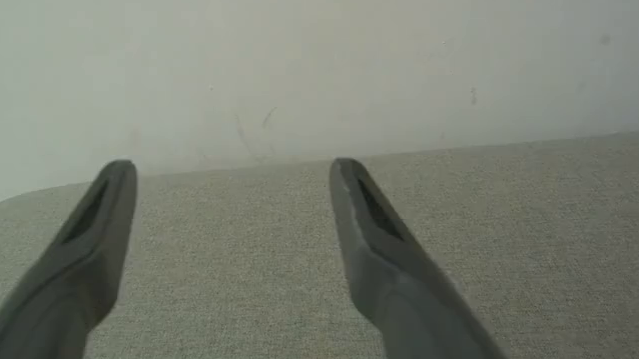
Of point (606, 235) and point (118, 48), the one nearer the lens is point (606, 235).
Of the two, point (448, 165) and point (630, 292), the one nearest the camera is point (630, 292).
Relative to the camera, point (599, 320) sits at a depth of 26.0 centimetres.
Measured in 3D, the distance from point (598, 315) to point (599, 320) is 0.4 centimetres.
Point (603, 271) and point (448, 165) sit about 14.2 centimetres from each other.
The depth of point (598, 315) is 26.3 centimetres.
